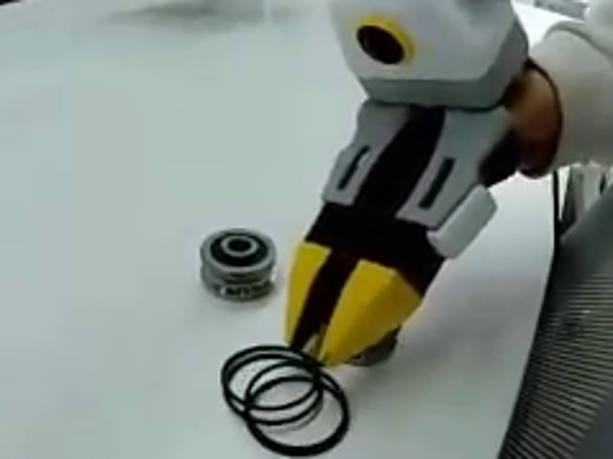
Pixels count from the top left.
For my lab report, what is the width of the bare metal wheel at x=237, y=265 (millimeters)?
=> 40
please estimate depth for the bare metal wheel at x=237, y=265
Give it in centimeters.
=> 28.4
